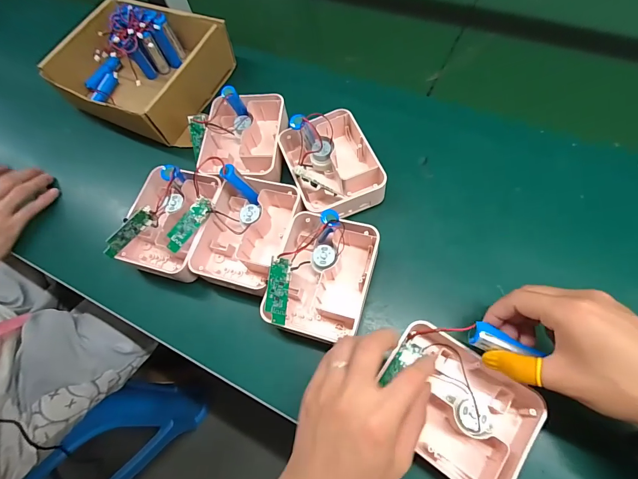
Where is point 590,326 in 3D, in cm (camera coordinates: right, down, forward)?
(18.3, 5.9, 23.6)

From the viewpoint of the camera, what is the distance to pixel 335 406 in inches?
10.03

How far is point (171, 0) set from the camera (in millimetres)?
524

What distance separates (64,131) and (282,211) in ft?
2.28

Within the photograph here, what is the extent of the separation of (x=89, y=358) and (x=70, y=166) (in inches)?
20.03

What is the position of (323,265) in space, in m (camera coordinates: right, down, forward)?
(0.006, 0.028, 0.370)

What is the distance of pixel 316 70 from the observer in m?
0.54

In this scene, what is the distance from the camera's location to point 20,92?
743mm

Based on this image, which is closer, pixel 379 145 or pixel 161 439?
pixel 379 145

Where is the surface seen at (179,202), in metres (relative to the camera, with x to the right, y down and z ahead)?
(-0.170, -0.045, 0.430)

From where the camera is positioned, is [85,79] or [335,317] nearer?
[335,317]

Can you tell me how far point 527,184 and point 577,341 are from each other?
0.24 meters

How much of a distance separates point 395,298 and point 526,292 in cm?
14.0

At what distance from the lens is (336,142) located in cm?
46.5

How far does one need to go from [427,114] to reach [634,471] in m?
0.43

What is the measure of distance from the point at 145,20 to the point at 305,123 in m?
0.31

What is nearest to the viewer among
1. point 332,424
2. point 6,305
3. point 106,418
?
point 332,424

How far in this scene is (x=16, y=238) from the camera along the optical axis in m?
0.45

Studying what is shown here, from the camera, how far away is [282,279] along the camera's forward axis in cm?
36.2

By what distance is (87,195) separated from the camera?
86.6cm

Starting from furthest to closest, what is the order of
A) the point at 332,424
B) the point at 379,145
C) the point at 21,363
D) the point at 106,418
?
the point at 106,418, the point at 21,363, the point at 379,145, the point at 332,424

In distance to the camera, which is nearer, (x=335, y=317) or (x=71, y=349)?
(x=335, y=317)

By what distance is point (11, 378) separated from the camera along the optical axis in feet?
1.68
